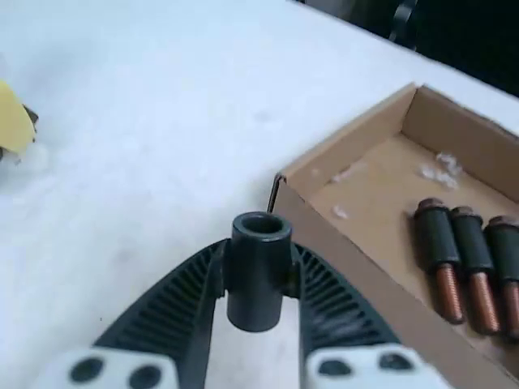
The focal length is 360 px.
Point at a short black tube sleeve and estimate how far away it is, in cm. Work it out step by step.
Location: (257, 287)
Edges: (253, 211), (266, 331)
Size in the image = √((266 − 253)² + (331 − 211)²) = 121 px
Actual size ≈ 4.3 cm
Distance = focal length × actual size ÷ size in the image = 360 × 4.3 ÷ 121 = 12.8 cm
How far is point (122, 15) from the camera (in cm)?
38.1
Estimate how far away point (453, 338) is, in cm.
15.2
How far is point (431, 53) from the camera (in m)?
0.669
